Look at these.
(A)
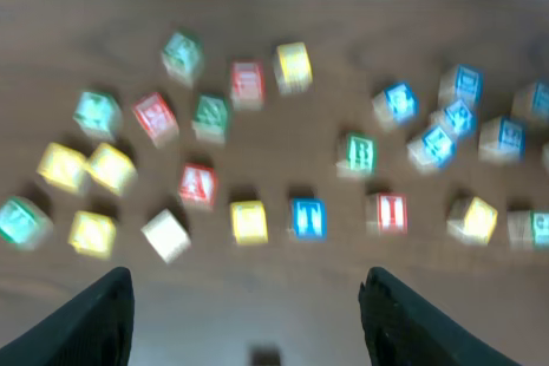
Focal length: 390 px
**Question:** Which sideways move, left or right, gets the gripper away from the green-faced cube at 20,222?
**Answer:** Right

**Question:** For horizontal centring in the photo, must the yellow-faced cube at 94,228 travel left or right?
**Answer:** Right

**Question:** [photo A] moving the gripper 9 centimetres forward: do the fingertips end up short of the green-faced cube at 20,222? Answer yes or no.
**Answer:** Yes

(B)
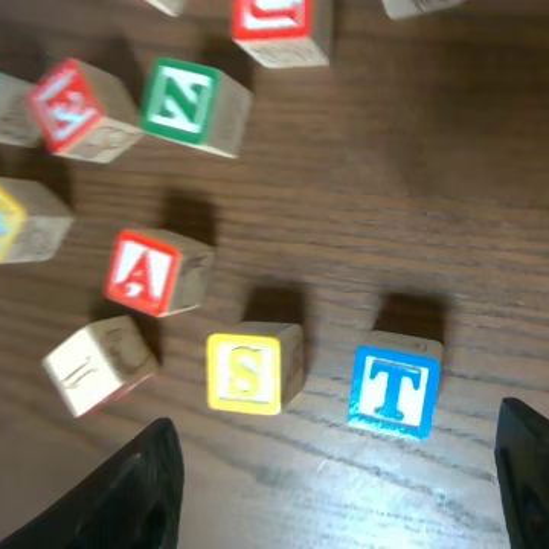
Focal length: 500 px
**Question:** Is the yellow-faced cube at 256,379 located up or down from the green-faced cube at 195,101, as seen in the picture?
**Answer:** Down

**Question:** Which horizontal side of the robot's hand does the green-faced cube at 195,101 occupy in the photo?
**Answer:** Left

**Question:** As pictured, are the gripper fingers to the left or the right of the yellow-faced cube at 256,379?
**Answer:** Right

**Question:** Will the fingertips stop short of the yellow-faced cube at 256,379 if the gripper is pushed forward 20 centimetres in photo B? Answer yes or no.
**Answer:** No

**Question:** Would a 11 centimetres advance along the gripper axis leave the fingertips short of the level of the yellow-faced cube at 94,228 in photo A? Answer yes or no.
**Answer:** Yes

